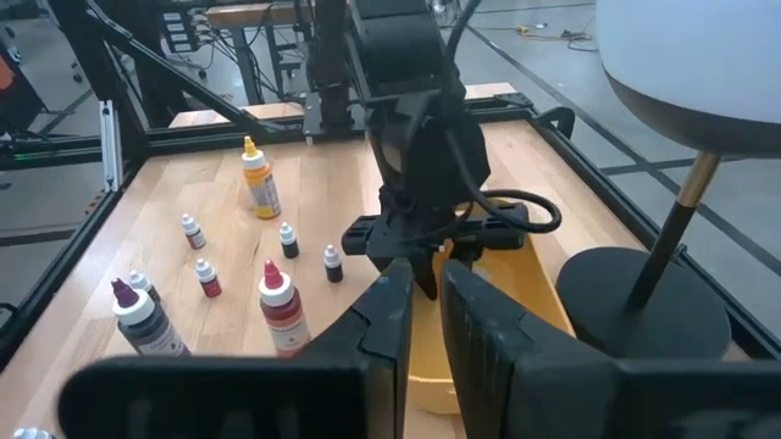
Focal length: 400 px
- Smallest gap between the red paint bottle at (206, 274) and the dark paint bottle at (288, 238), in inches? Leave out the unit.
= 3.2
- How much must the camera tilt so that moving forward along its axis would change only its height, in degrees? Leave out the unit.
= 51
